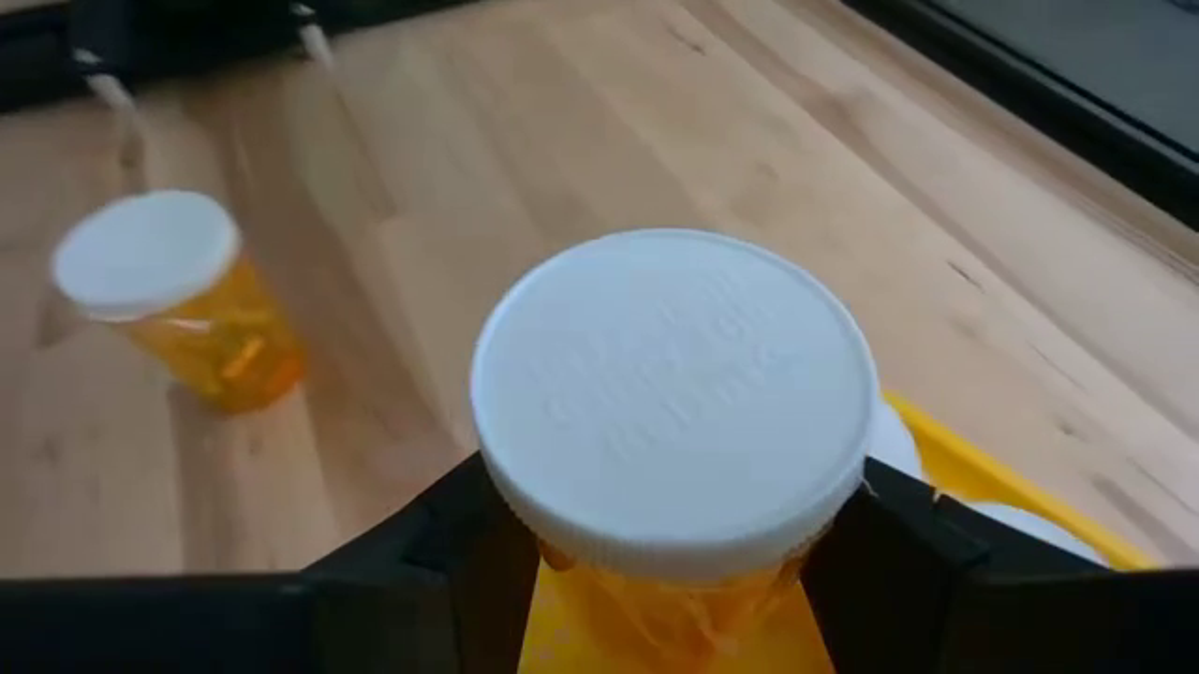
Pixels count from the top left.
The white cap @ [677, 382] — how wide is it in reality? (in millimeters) Around 43 millimeters
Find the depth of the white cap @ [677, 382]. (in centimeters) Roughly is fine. Around 7 centimeters
